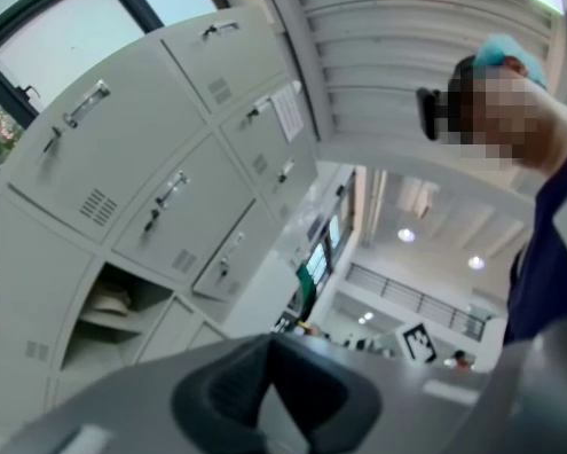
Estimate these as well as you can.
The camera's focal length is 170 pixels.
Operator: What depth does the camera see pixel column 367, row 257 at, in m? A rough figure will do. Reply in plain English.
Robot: The depth of pixel column 367, row 257 is 6.04 m.
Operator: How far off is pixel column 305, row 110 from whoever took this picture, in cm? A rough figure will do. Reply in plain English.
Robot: From the viewpoint of this photo, pixel column 305, row 110 is 152 cm away.
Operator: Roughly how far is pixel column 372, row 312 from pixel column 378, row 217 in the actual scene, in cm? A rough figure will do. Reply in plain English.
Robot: The distance separating pixel column 372, row 312 and pixel column 378, row 217 is roughly 323 cm.
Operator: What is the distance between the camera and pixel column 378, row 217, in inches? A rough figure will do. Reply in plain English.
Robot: The range from the camera to pixel column 378, row 217 is 212 in.
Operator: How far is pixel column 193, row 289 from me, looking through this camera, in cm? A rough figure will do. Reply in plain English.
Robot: The camera is separated from pixel column 193, row 289 by 53 cm.
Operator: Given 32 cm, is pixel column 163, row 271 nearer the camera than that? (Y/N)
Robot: N.
